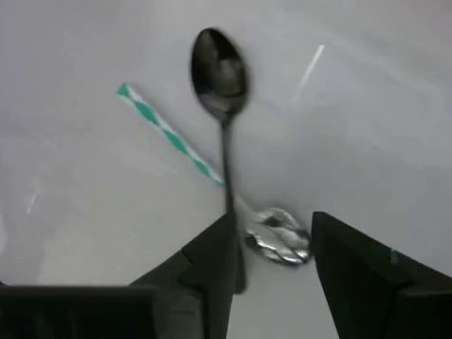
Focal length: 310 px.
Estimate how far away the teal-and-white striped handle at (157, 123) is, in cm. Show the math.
Actual span ≈ 10.4 cm
Opposite edges: (120, 86), (220, 186)
Apparent span = √((220 − 120)² + (186 − 86)²) = 141 px
Depth = focal length × actual span / apparent span = 310 × 10.4 / 141 = 22.9 cm
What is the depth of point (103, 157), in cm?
23.4
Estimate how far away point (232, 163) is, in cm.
21.0
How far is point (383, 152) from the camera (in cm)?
18.6
